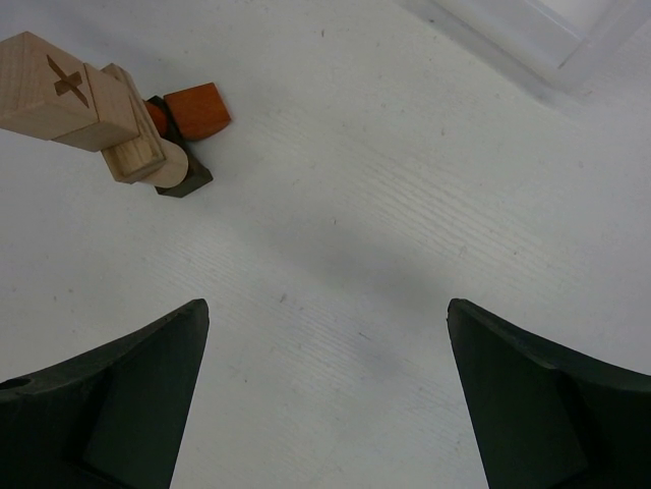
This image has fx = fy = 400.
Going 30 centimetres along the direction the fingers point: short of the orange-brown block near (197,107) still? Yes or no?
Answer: No.
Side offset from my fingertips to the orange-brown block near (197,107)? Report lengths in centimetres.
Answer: Probably 9.1 centimetres left.
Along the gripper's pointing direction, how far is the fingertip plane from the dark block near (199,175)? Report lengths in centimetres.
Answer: 12.9 centimetres more.
